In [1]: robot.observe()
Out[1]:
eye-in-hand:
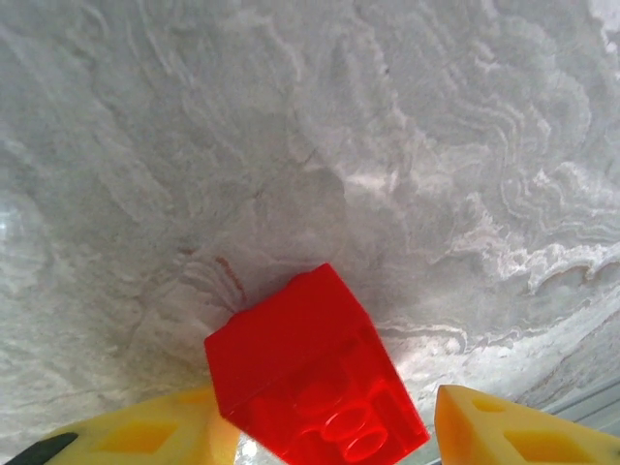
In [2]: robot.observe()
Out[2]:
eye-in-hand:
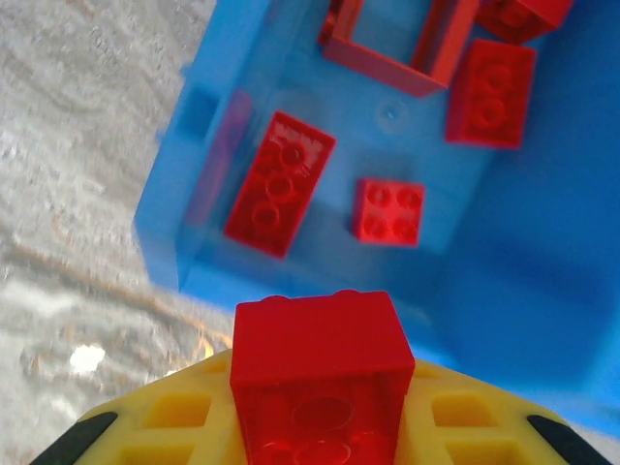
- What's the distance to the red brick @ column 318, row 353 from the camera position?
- 6.6 centimetres
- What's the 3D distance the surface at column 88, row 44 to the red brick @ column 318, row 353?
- 19.7 centimetres
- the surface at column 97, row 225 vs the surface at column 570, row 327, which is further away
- The surface at column 97, row 225
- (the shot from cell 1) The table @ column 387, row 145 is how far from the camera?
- 7.8 centimetres
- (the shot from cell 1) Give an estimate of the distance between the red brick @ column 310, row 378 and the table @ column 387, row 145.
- 4.9 centimetres
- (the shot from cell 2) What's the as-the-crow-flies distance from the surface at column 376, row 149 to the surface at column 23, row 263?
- 19.5 centimetres
